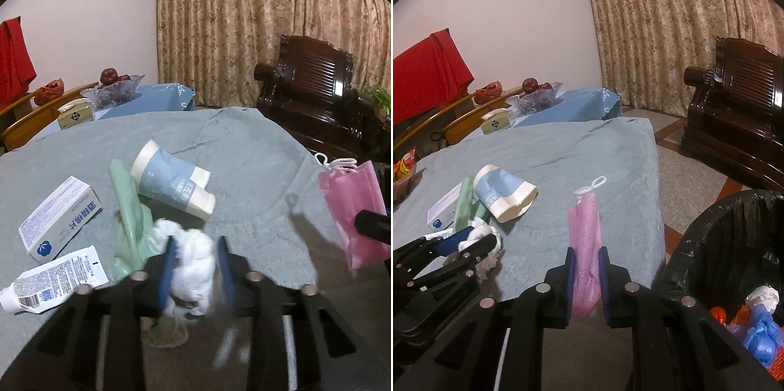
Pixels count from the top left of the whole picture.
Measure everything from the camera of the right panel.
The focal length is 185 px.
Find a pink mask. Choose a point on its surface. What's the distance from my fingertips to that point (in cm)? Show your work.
Where the fingertips would meet: pixel (588, 256), depth ≈ 12.9 cm
Pink mask: pixel (586, 241), depth ≈ 13.6 cm
Ahead = object depth - fingertip depth = 13.6 - 12.9 = 0.7 cm
Right of the fingertips ≈ -0.2 cm
Down from the fingertips ≈ -1.0 cm
Distance = √(ahead² + right² + down²) = √(0.7² + (-0.2)² + (-1.0)²) = 1.2 cm
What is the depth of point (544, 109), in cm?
68.5
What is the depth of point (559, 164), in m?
0.324
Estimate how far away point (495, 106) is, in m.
1.156
